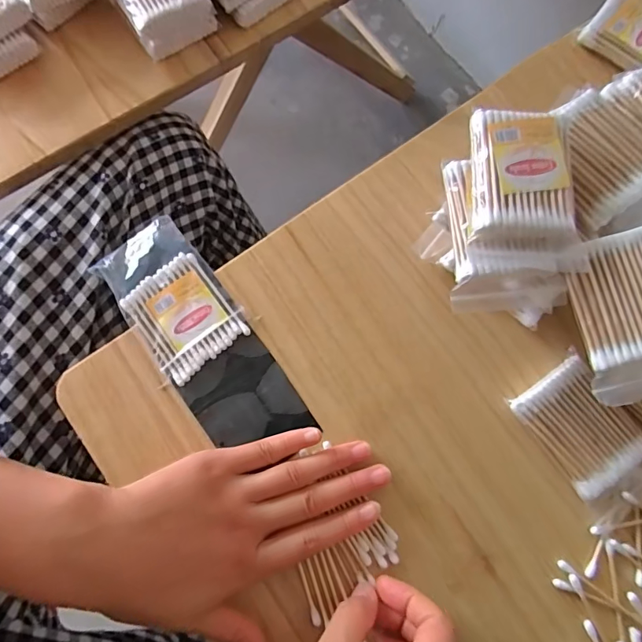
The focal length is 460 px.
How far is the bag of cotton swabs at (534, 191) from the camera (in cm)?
25.6
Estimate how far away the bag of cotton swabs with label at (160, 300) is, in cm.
30.8
